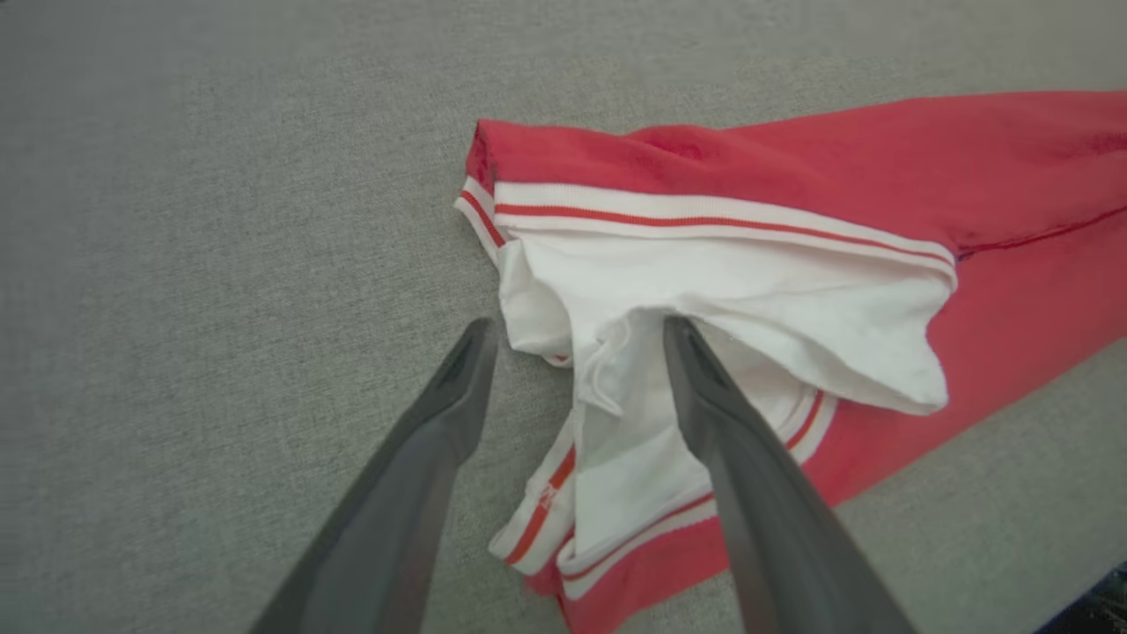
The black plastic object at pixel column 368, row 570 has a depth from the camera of 5.4 centimeters.
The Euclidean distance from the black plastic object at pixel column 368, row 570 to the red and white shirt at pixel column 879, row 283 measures 17.3 centimeters.
